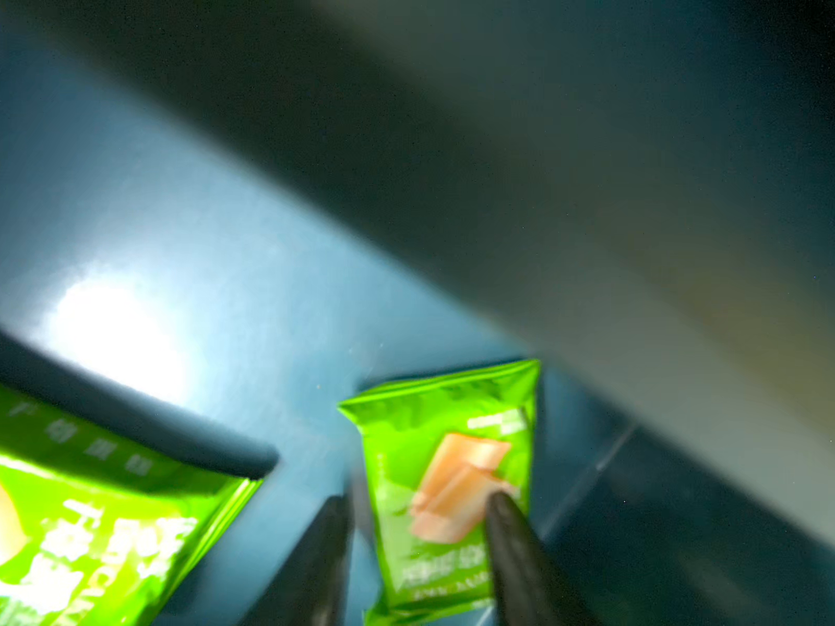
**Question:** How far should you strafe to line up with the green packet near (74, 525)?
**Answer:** Left by 77 millimetres

